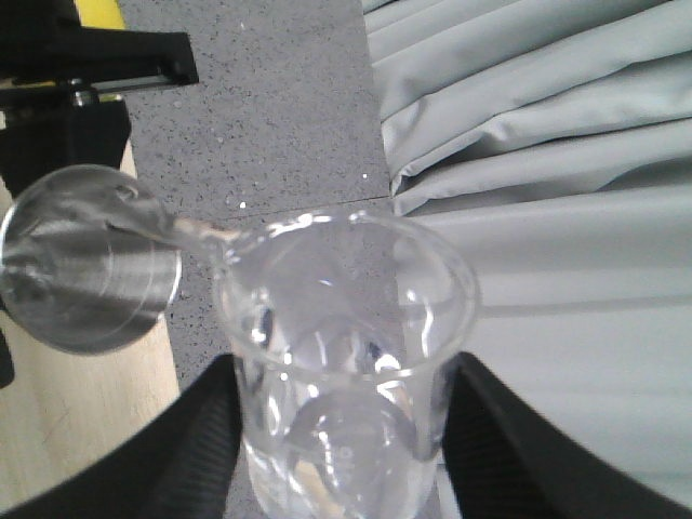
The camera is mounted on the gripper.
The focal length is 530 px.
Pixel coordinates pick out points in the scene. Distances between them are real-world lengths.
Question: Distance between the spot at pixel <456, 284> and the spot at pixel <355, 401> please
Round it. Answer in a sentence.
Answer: I get 0.09 m.

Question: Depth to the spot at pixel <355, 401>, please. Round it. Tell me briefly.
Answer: Estimated at 0.11 m.

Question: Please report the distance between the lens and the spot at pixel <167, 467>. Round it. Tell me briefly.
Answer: Somewhere near 0.07 m.

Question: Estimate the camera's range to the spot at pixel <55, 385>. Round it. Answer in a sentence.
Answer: The spot at pixel <55, 385> sits about 0.27 m away.

